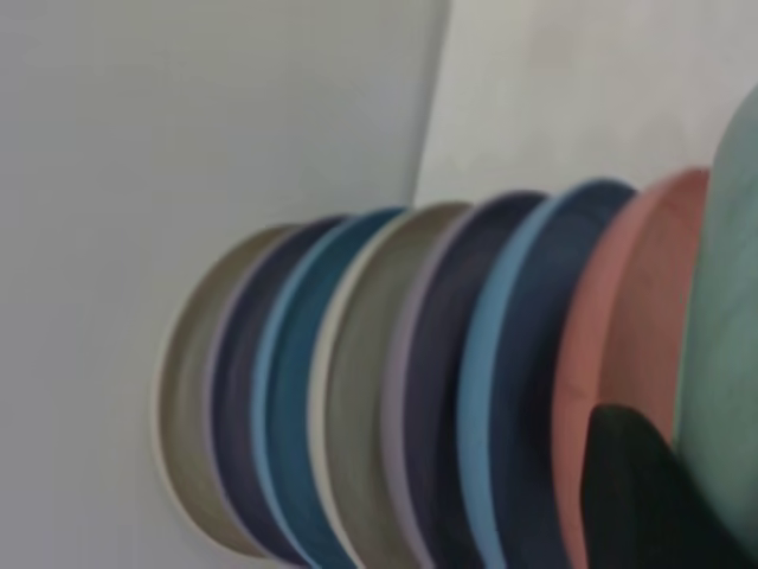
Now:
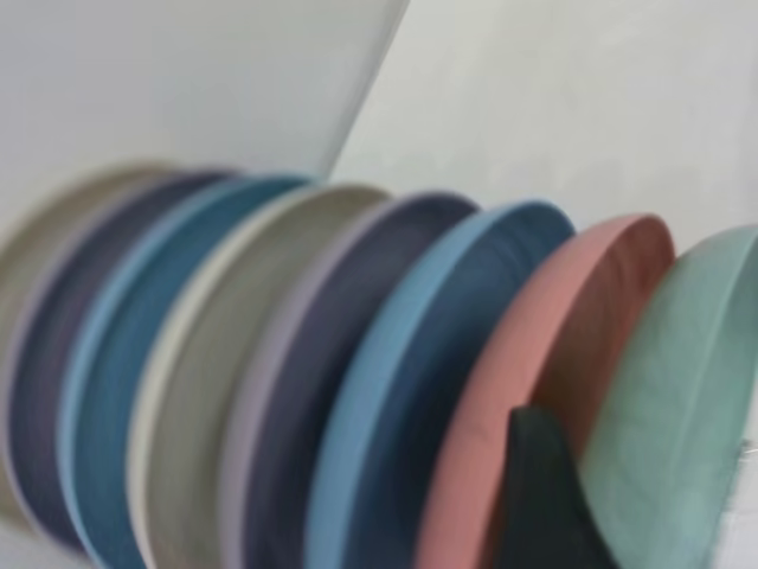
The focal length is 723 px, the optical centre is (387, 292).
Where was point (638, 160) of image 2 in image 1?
[688, 108]
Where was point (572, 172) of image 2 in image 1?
[630, 137]
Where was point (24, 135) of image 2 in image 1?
[165, 255]
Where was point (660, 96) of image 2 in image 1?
[692, 43]
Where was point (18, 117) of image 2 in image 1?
[157, 243]
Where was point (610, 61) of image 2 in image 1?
[637, 25]
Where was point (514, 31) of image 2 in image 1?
[541, 26]
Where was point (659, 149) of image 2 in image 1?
[704, 93]
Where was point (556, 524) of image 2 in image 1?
on the gripper
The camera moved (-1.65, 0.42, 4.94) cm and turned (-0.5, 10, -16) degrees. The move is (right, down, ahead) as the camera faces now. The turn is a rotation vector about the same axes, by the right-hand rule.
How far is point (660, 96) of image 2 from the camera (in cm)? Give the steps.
Match in image 1: (692, 43)
Lens distortion: small
With the camera's turn undone = (692, 43) rotated by (0.5, -10, 16) degrees = (607, 123)
Disparity in x = 607 - 660 = -53 px
Pixels from centre = 607 - 387 = 220 px
Depth = (focal length * move right - pixels from centre * move ahead) / disparity = (723 * (-1.65) - 220 * 4.94) / (-53) = (-1192.95 - 1086.8) / (-53) = -2279.75 / (-53) = 43.0 cm
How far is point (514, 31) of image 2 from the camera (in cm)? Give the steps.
Match in image 1: (541, 26)
Lens distortion: small
With the camera's turn undone = (541, 26) rotated by (0.5, -10, 16) degrees = (480, 61)
Disparity in x = 480 - 514 = -34 px
Pixels from centre = 480 - 387 = 93 px
Depth = (focal length * move right - pixels from centre * move ahead) / disparity = (723 * (-1.65) - 93 * 4.94) / (-34) = (-1192.95 - 459.42) / (-34) = -1652.37 / (-34) = 48.6 cm
